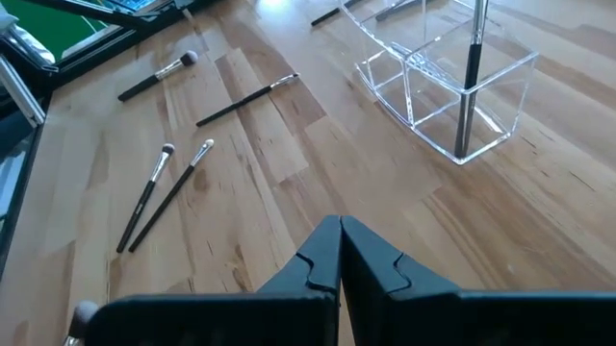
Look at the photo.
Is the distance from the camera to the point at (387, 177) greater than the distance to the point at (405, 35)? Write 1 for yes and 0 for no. 0
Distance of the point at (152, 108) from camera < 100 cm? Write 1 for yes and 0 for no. 1
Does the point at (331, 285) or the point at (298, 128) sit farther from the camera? the point at (298, 128)
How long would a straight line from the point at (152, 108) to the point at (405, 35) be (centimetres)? 36.1 cm
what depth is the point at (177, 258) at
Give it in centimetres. 28.9 cm
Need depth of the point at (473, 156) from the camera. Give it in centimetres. 25.4 cm
